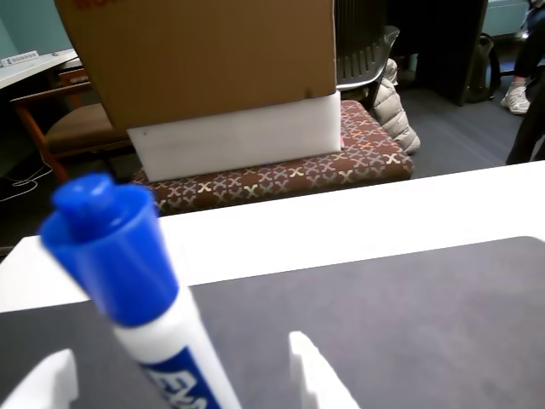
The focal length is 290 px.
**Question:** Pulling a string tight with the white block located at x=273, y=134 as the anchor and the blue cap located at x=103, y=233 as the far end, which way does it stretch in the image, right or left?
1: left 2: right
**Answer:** 1: left

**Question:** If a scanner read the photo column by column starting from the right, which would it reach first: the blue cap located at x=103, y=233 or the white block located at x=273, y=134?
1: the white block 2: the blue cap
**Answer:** 1: the white block

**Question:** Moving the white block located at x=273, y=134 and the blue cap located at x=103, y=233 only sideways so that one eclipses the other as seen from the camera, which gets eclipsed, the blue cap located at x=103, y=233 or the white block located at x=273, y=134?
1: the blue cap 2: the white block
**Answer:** 2: the white block

